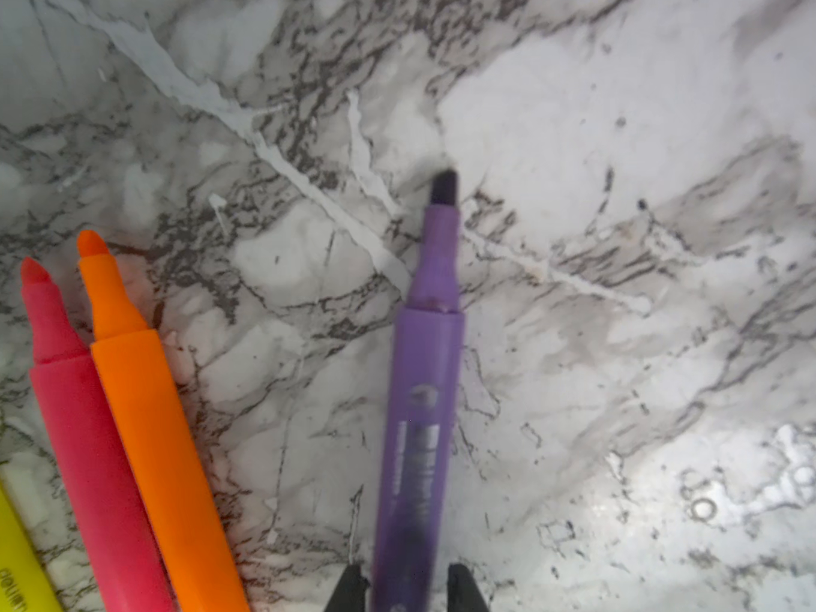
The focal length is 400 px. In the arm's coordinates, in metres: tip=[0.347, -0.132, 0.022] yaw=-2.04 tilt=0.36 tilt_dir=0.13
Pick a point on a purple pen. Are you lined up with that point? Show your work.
Purple pen: at (429, 322)
Spot straight below the gripper: (400, 583)
Error right in the picture ≈ 0.006 m
Error up in the picture ≈ 0.058 m
Picture right, in the arm's axes = (cos(yaw), sin(yaw)) = (cos(-2.04), sin(-2.04)) = (-0.452, -0.892)
Picture up, in the arm's axes = (-sin(yaw), cos(yaw)) = (0.892, -0.452)
Move = error right × picture right + error up × picture up = 0.006 × (-0.452, -0.892) + 0.058 × (0.892, -0.452) = (0.049, -0.032) m
New position = tip + move = (0.347, -0.132) + (0.049, -0.032) = (0.396, -0.164) m
Distance to move = √(0.049² + (-0.032)²) = 0.059 m
Lined up (within 0.02 m)? 0.059 ≥ 0.02, so no
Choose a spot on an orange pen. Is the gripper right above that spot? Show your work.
Orange pen: at (141, 392)
Spot straight below the gripper: (400, 583)
Error right in the picture ≈ -0.067 m
Error up in the picture ≈ 0.041 m
Picture right, in the arm's axes = (cos(yaw), sin(yaw)) = (cos(-2.04), sin(-2.04)) = (-0.452, -0.892)
Picture up, in the arm's axes = (-sin(yaw), cos(yaw)) = (0.892, -0.452)
Move = error right × picture right + error up × picture up = -0.067 × (-0.452, -0.892) + 0.041 × (0.892, -0.452) = (0.067, 0.041) m
New position = tip + move = (0.347, -0.132) + (0.067, 0.041) = (0.414, -0.091) m
Distance to move = √(0.067² + 0.041²) = 0.079 m
Lined up (within 0.02 m)? 0.079 ≥ 0.02, so no
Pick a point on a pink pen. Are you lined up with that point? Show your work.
Pink pen: at (65, 377)
Spot straight below the gripper: (400, 583)
Error right in the picture ≈ -0.091 m
Error up in the picture ≈ 0.044 m
Picture right, in the arm's axes = (cos(yaw), sin(yaw)) = (cos(-2.04), sin(-2.04)) = (-0.452, -0.892)
Picture up, in the arm's axes = (-sin(yaw), cos(yaw)) = (0.892, -0.452)
Move = error right × picture right + error up × picture up = -0.091 × (-0.452, -0.892) + 0.044 × (0.892, -0.452) = (0.080, 0.061) m
New position = tip + move = (0.347, -0.132) + (0.080, 0.061) = (0.427, -0.071) m
Distance to move = √(0.080² + 0.061²) = 0.101 m
Lined up (within 0.02 m)? 0.101 ≥ 0.02, so no
